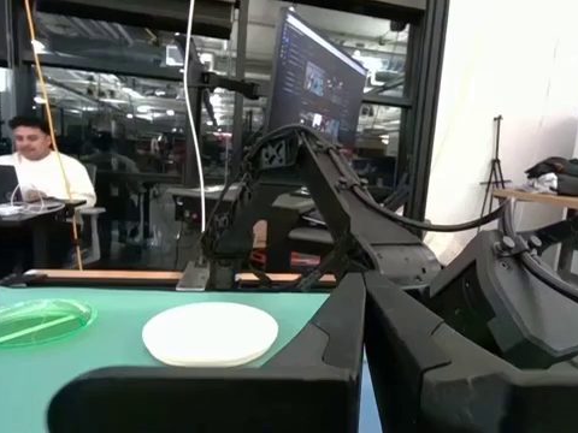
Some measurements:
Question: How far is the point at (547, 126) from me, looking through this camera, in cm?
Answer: Looks like 335.2 centimeters.

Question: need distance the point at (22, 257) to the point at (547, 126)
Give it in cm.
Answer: About 408.1 centimeters.

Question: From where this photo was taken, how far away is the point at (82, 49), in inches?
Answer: Depth: 128.3 inches.

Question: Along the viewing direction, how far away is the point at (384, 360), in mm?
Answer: 77 millimeters, roughly.

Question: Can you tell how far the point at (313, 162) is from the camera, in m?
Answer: About 0.426 meters from the camera.

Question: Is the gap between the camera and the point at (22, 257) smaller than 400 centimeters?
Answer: Yep.

